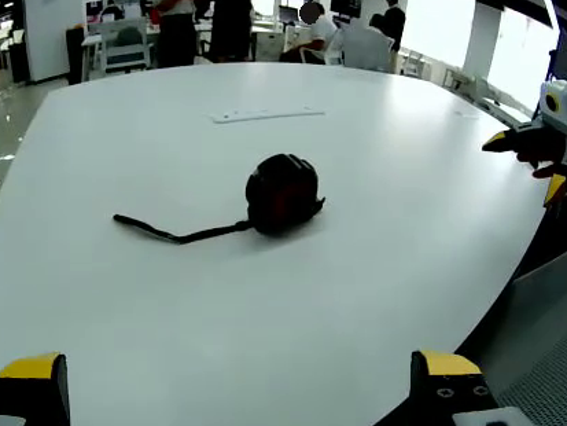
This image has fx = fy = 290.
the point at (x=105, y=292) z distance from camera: 24.8 centimeters
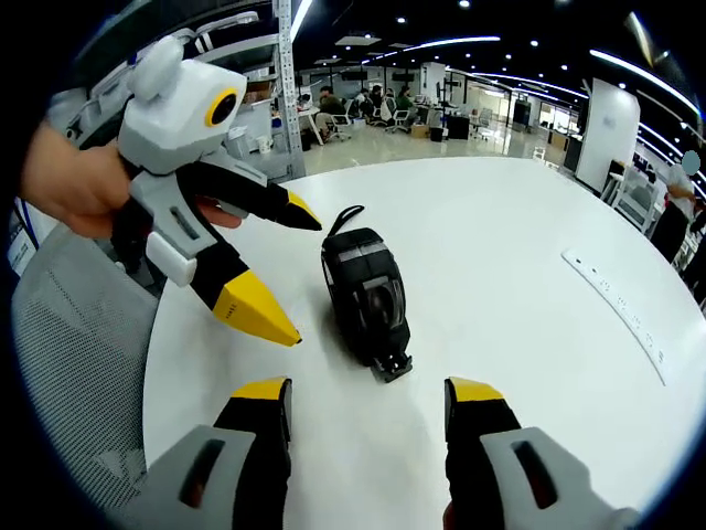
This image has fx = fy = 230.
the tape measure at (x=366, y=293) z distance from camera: 14.7 centimeters
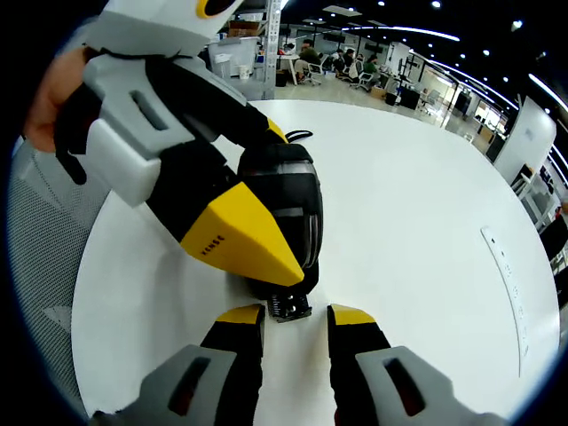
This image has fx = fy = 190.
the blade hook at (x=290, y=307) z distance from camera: 11.2 centimeters
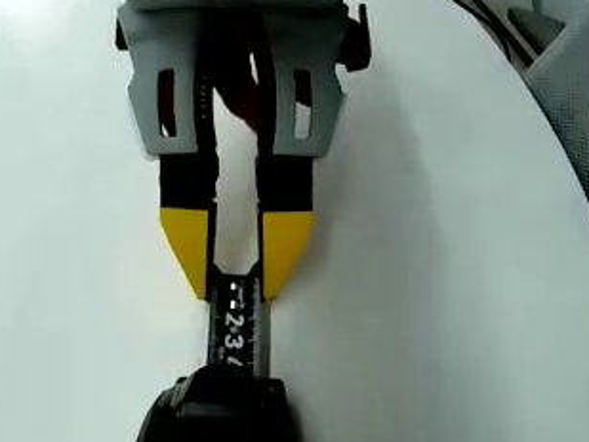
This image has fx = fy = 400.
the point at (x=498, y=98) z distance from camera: 30.1 centimeters
